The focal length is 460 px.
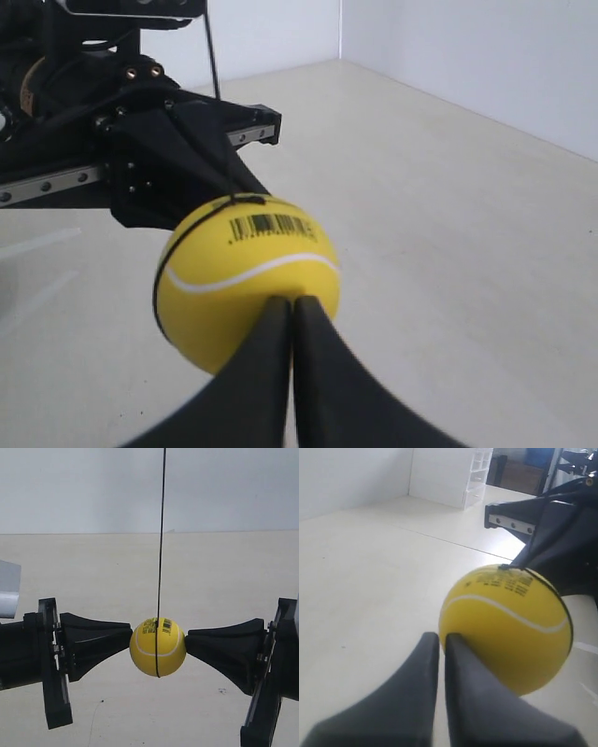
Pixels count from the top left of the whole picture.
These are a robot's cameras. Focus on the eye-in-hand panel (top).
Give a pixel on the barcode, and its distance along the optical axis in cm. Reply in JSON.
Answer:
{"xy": [270, 226], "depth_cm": 12.1}

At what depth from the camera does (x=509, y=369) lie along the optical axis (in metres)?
0.324

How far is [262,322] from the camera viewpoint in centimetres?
9.9

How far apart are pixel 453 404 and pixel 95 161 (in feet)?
0.857

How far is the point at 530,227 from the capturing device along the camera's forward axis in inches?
18.28

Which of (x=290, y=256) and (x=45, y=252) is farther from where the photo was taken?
(x=45, y=252)

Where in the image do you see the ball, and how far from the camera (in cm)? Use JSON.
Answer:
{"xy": [248, 279], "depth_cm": 11.1}

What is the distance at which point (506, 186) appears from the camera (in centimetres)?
53.3

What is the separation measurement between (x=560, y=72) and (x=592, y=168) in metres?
0.123

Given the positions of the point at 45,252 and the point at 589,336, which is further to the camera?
the point at 45,252

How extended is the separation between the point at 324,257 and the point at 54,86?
173mm

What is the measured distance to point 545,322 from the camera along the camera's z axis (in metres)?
0.358

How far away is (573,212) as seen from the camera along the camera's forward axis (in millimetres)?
483

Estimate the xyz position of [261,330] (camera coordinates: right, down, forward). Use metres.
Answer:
(-0.008, 0.026, 0.095)

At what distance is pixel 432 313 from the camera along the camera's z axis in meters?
0.371

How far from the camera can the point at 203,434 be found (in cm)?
6.0

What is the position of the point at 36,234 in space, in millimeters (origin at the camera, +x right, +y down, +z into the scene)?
(-278, 31, 494)

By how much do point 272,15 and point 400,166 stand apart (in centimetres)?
45.4

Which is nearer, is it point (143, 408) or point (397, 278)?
point (143, 408)
